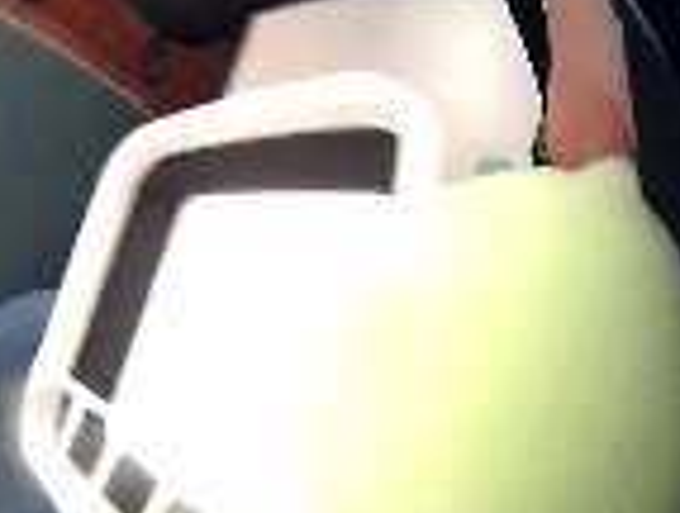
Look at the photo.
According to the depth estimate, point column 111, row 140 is 119.2 cm from the camera.
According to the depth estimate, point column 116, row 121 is 119.2 cm from the camera.
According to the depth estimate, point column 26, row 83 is 87.0 cm from the camera.
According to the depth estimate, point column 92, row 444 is 28.0 cm from the camera.
